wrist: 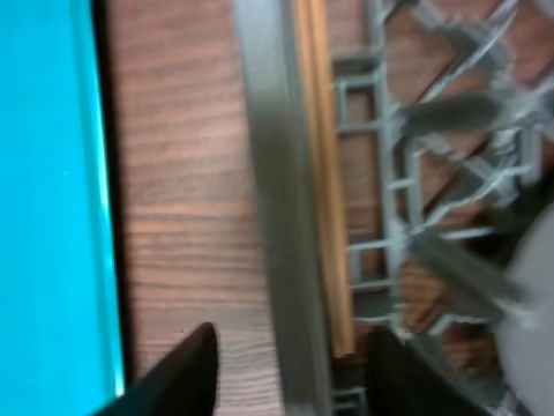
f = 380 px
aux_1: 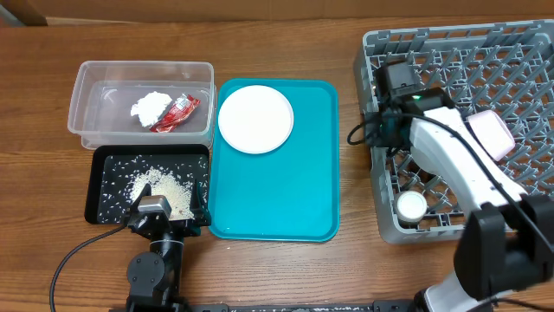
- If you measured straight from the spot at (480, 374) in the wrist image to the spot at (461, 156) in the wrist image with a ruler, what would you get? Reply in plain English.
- The estimated distance from the spot at (461, 156) in the wrist image to the spot at (480, 374) in the wrist image is 10.9 centimeters.
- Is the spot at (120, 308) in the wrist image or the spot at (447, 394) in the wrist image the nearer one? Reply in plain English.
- Between the spot at (120, 308) in the wrist image and the spot at (447, 394) in the wrist image, the one closer to the camera is the spot at (447, 394) in the wrist image.
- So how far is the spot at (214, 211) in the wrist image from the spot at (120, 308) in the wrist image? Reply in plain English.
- From the spot at (214, 211) in the wrist image to the spot at (120, 308) in the wrist image it is 6.9 centimeters.
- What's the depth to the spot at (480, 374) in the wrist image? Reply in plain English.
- The estimated depth of the spot at (480, 374) in the wrist image from the camera is 18.2 centimeters.
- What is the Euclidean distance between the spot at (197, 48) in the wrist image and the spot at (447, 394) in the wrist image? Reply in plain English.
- The distance separating the spot at (197, 48) in the wrist image and the spot at (447, 394) in the wrist image is roughly 16.2 centimeters.
